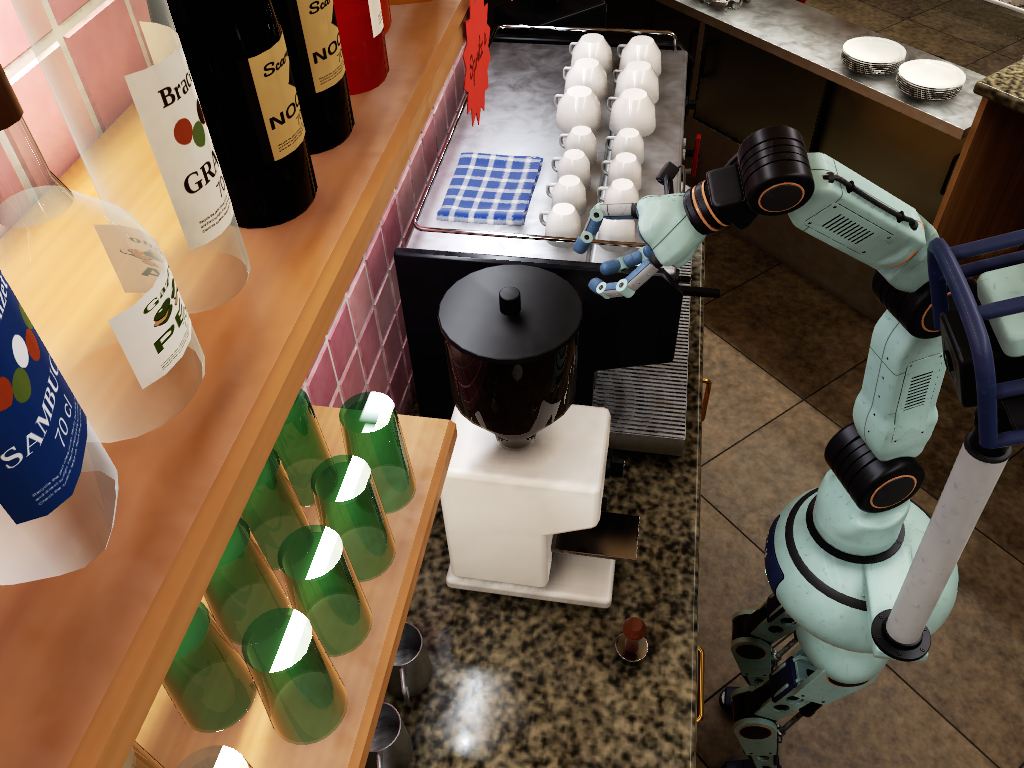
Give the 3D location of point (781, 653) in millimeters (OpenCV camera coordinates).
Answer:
(656, 656, 2062)

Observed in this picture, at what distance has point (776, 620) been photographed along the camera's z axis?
1.920 meters

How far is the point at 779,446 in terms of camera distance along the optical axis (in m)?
2.940

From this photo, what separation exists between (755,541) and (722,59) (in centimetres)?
196.8

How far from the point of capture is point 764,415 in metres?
3.042

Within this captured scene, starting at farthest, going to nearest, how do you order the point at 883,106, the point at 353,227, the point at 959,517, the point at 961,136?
1. the point at 883,106
2. the point at 961,136
3. the point at 959,517
4. the point at 353,227

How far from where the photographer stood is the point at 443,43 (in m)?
0.822

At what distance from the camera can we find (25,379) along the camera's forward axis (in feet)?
1.172

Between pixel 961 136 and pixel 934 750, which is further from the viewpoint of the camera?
pixel 961 136

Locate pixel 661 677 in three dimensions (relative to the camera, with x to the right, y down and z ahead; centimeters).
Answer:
(24.2, 47.4, 137.0)

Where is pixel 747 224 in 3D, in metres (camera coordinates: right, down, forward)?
(0.271, -0.183, 0.974)

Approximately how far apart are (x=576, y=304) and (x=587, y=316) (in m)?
0.297

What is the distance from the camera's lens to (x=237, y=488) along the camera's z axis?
1.520 ft

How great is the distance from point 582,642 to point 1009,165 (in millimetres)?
2409

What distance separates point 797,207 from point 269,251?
1.982 ft

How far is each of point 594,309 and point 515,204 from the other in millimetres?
244

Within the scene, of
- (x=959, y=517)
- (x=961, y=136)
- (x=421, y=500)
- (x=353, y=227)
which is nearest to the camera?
(x=353, y=227)

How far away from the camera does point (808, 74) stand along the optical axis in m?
3.126

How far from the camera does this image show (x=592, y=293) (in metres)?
1.376

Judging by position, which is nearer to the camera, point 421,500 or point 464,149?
point 421,500

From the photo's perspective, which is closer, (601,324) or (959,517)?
(959,517)

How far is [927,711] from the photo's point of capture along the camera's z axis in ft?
7.500

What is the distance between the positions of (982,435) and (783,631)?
3.894 ft
